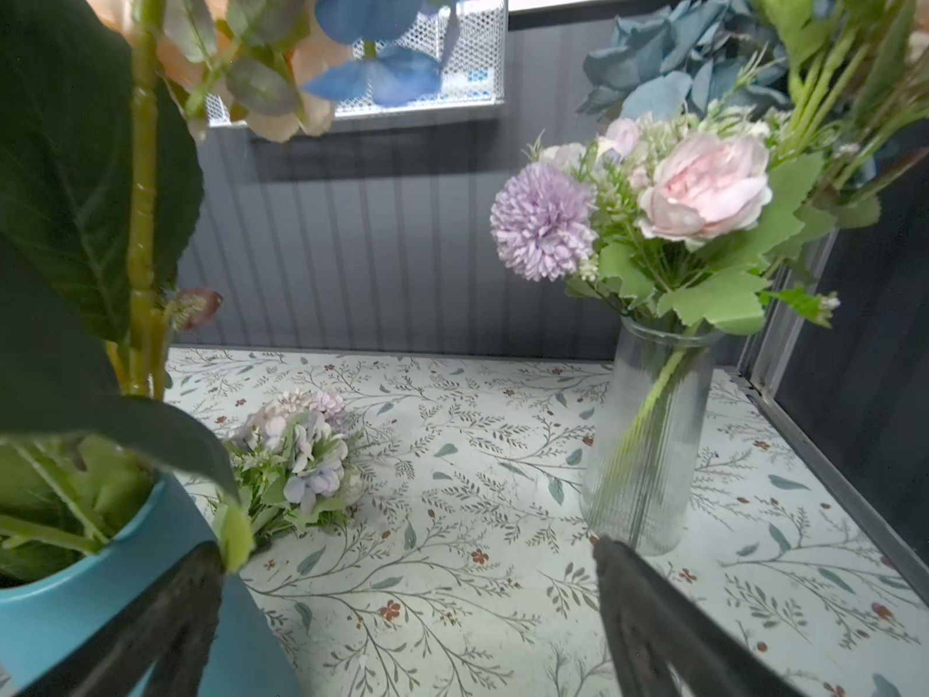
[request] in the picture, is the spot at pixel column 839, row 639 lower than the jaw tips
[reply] yes
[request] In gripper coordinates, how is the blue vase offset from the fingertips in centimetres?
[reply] left by 12.9 cm / down by 5.5 cm / forward by 1.9 cm
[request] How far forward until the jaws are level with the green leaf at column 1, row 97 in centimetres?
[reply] 5.8 cm
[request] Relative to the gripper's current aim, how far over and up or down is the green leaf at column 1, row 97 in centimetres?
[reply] left by 10.7 cm / up by 9.5 cm
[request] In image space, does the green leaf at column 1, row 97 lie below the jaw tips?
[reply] no
